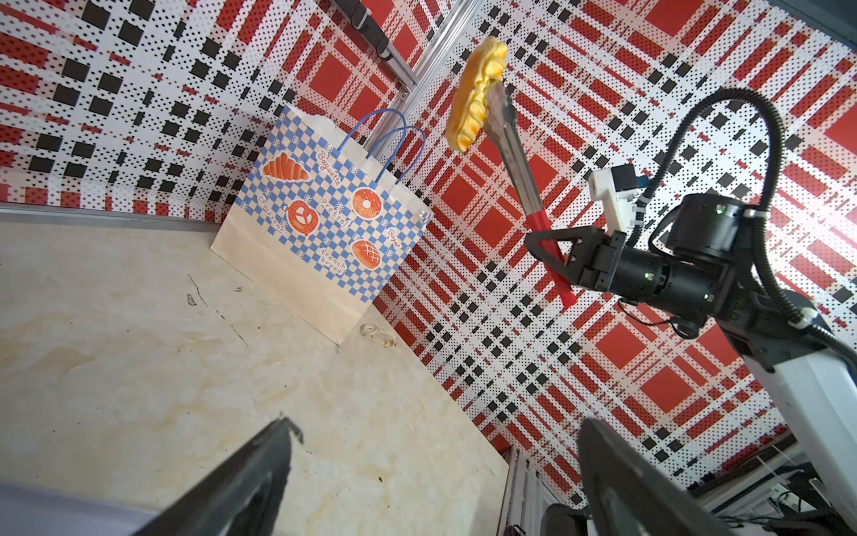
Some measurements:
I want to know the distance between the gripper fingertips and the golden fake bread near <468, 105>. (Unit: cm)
37.5

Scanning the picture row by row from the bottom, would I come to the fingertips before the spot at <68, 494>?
no

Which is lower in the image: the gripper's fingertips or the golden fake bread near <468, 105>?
the gripper's fingertips

